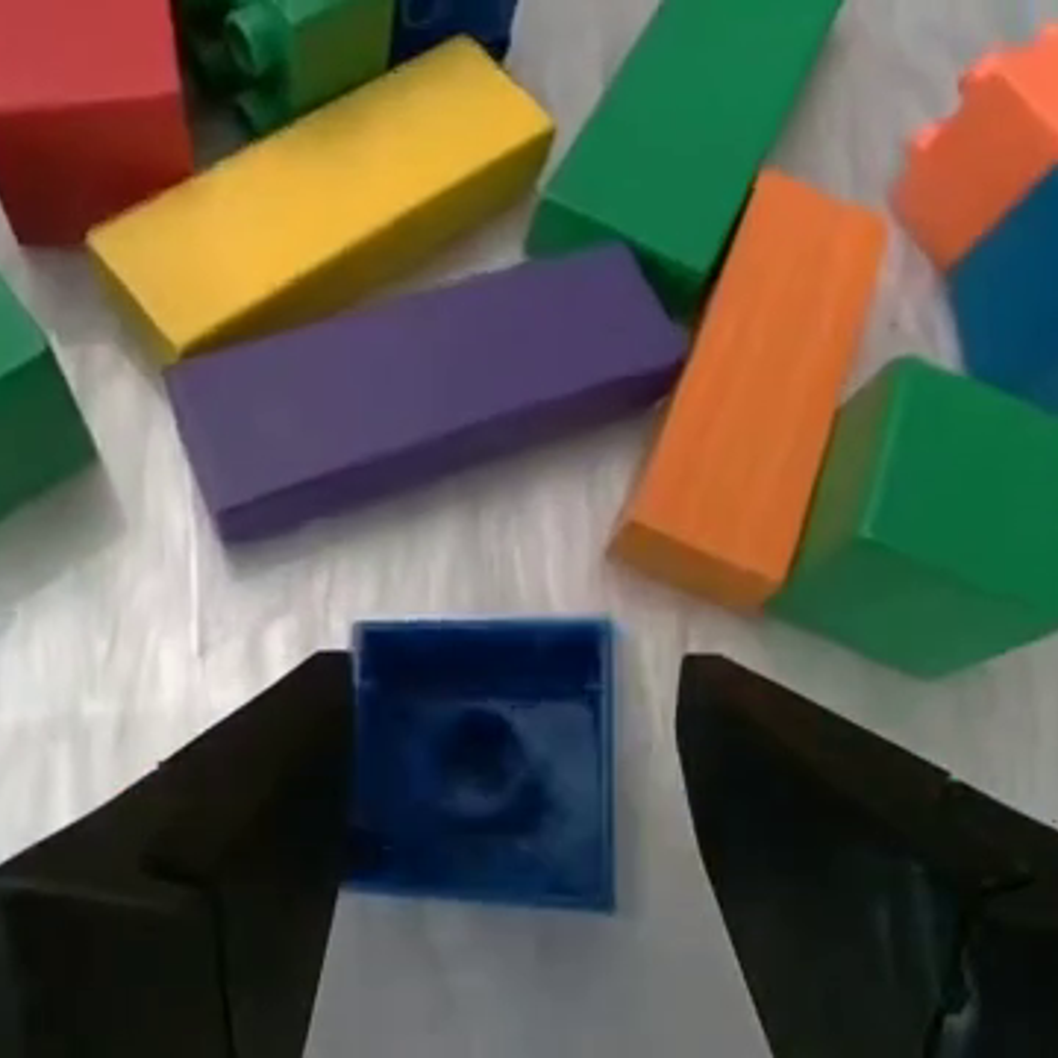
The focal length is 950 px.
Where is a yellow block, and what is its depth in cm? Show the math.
Location: (254, 248)
Opposite edges: (291, 127), (373, 283)
Size in pixels = √((373 - 291)² + (283 - 127)²) = 176 px
Real size ≈ 2.7 cm
Depth = focal length × real size / size in pixels = 950 × 2.7 / 176 = 14.6 cm
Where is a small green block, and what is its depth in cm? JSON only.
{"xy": [938, 545], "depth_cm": 12.1}
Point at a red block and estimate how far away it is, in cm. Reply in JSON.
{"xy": [72, 60], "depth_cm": 13.5}
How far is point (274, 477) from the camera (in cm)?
13.0
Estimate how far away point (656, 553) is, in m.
0.140
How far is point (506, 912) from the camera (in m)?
0.127
